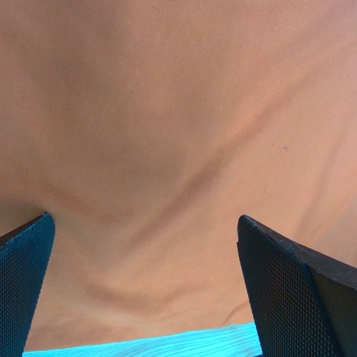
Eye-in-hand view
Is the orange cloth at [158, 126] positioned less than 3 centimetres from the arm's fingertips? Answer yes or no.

no

